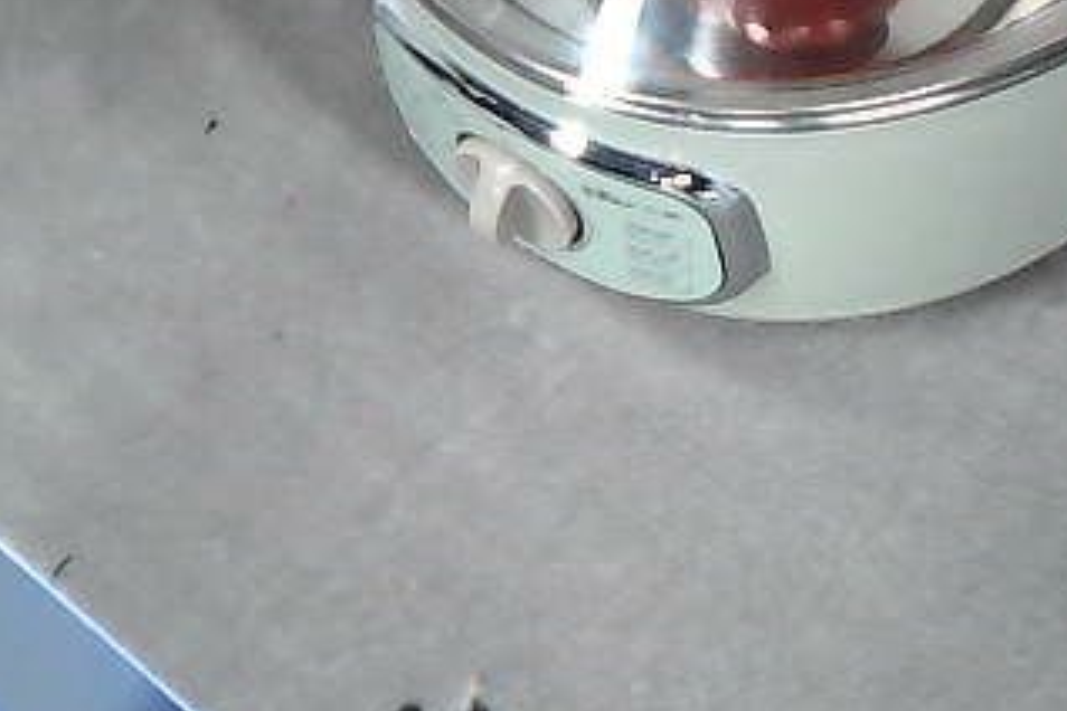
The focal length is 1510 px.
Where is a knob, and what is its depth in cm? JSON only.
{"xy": [518, 206], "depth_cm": 39.2}
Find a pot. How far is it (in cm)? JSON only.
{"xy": [860, 135], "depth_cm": 33.1}
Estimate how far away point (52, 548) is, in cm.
48.9
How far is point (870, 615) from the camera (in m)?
0.426
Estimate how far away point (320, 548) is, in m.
0.470
